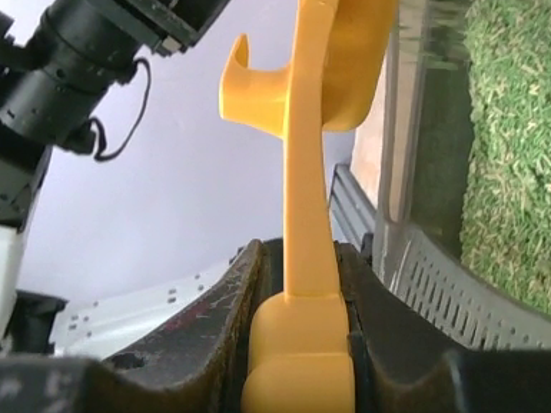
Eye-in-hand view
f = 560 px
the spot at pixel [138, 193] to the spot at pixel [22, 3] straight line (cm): 29
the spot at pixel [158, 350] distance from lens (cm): 8
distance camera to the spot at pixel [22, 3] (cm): 71
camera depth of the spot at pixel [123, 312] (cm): 55
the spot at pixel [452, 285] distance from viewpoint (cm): 29
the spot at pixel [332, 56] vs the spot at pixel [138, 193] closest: spot at pixel [332, 56]
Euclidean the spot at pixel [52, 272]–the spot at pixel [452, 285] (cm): 72
